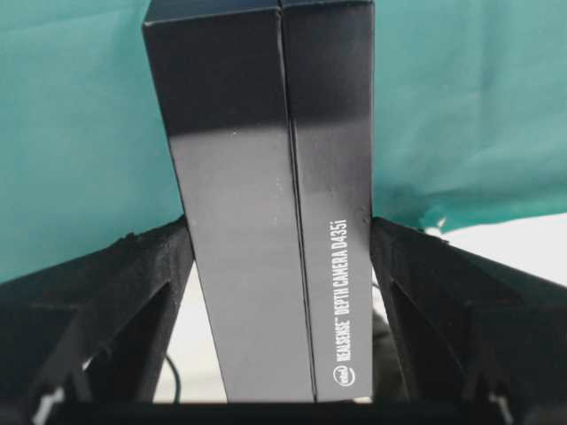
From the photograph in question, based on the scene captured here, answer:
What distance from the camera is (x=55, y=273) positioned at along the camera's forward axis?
0.11 meters

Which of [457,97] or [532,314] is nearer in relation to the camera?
[532,314]

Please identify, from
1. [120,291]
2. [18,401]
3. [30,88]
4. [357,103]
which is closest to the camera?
[18,401]

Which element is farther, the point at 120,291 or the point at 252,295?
the point at 252,295

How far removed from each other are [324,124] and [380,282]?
4.6 cm

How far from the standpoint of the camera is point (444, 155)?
0.49 meters

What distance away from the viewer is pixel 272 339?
17.9 centimetres

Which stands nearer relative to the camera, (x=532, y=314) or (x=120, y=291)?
(x=532, y=314)

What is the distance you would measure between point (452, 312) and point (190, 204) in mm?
78

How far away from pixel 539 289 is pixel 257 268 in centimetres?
8.3

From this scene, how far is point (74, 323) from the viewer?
0.09 metres

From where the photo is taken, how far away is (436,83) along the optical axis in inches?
17.92

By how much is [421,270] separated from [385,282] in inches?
1.24

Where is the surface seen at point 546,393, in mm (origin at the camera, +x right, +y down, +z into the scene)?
(41, 28, 85)

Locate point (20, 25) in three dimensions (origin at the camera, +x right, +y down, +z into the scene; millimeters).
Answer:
(-183, -132, 406)

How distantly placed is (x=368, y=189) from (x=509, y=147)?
387mm

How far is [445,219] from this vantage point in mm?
525

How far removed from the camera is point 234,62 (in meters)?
0.13

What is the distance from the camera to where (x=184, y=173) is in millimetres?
146

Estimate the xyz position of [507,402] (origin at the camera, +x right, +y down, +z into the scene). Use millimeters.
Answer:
(35, 29, 85)

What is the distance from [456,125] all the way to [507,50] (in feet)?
0.23

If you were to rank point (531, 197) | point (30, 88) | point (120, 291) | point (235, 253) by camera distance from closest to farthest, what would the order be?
1. point (120, 291)
2. point (235, 253)
3. point (30, 88)
4. point (531, 197)

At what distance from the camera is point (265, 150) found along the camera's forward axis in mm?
144
